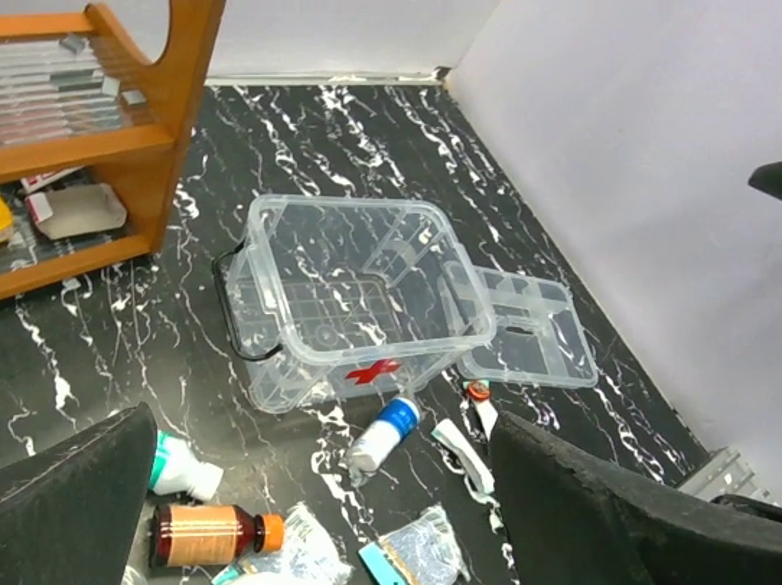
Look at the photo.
**If someone who confuses left with right were asked to point at the object on the left here, which would they point at, the blue-capped vial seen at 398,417 or the white bottle seen at 178,471?**
The blue-capped vial.

**If I flick the brown bottle seen at 186,533 sideways toward whichever left-or-right border of the image is closest, does it go left or right?**
Left.

**For a grab at the centre of this view, which way should the robot correct to get the brown bottle seen at 186,533, right or left?**
Left.

**If pixel rows were numbered from the bottom of the photo upward, which of the brown bottle seen at 186,533 or the blue-capped vial would sit on a higher-numbered row?**
The blue-capped vial.

**If the photo were rotated 180 degrees, which side of the white bottle seen at 178,471 would the blue-capped vial be on, right or left?**
Left.

**If the photo is revealed on screen with a downward wipe, which of the brown bottle seen at 186,533 or the blue-capped vial shows up first?**
The blue-capped vial.

